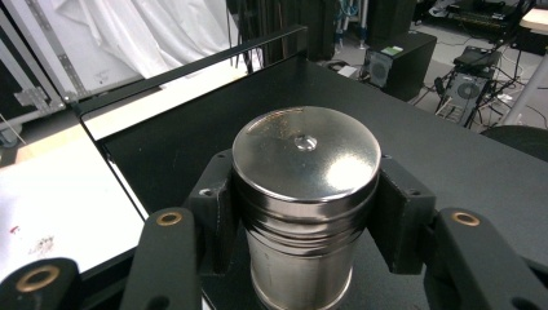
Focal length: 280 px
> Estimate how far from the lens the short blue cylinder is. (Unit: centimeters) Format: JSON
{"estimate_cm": null}
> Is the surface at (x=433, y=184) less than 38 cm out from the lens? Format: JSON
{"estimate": true}
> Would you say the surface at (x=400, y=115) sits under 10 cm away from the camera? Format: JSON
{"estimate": false}
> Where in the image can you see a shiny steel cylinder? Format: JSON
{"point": [304, 194]}
